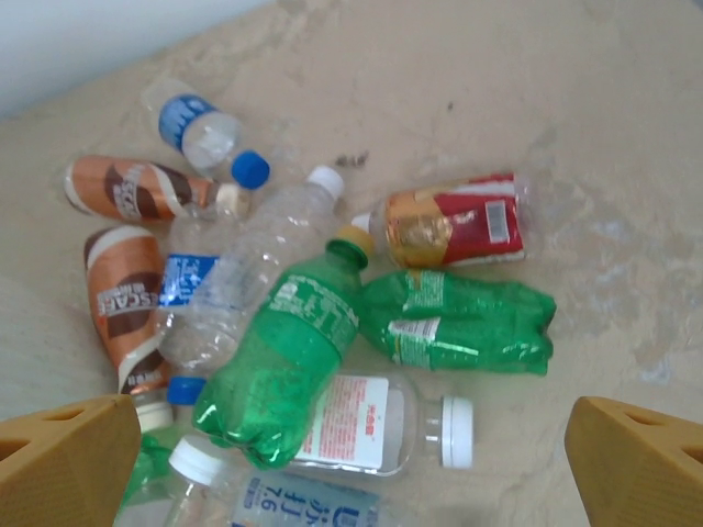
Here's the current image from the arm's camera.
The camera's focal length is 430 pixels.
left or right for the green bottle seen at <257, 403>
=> left
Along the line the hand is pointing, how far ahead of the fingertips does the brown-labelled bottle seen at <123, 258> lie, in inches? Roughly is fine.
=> 10
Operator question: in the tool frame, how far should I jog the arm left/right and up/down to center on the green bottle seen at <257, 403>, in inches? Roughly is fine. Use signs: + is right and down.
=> -2, 4
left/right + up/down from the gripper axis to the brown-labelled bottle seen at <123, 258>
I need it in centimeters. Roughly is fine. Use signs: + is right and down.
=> -19, 8
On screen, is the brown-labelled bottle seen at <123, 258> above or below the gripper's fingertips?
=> above
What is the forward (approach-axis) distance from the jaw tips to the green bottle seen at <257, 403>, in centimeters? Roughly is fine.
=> 9
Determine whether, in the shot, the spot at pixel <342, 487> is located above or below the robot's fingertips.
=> below
